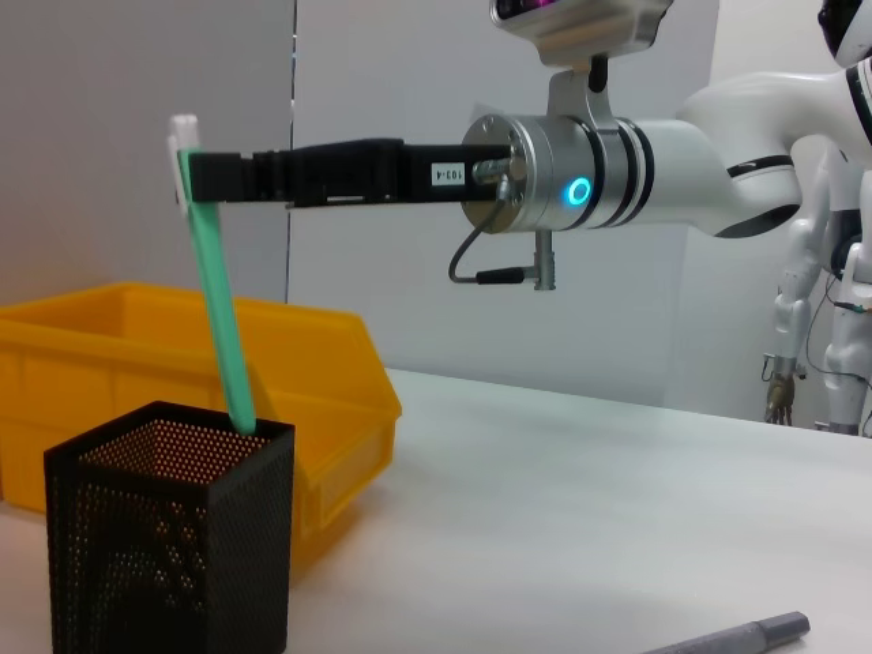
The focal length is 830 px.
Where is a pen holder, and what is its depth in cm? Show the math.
Location: (170, 503)
Edge pixels: (48, 527), (289, 527)
Span in pixels = 289 − 48 = 241 px
Actual span ≈ 9.6 cm
Distance from the camera = focal length × actual span / span in pixels = 830 × 9.6 / 241 = 33.1 cm
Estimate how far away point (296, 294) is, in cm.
87.9
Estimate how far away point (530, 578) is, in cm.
46.8
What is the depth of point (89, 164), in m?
0.556
